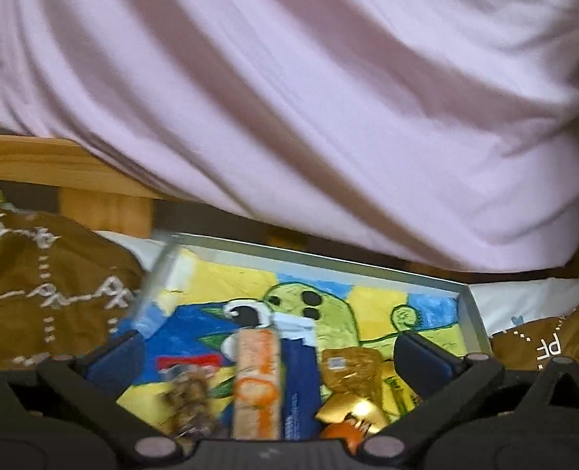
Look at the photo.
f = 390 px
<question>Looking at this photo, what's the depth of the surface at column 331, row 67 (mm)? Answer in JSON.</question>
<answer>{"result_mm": 398}</answer>
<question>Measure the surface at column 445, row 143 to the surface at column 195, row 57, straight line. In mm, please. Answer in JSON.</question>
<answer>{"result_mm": 307}</answer>
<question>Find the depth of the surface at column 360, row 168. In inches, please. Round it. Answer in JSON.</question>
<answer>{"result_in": 15}</answer>
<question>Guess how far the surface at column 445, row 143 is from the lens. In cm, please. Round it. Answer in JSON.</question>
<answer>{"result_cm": 44}</answer>
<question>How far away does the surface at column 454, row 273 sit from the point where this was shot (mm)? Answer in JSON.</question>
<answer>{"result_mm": 466}</answer>
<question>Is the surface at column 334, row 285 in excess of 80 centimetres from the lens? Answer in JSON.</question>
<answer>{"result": false}</answer>
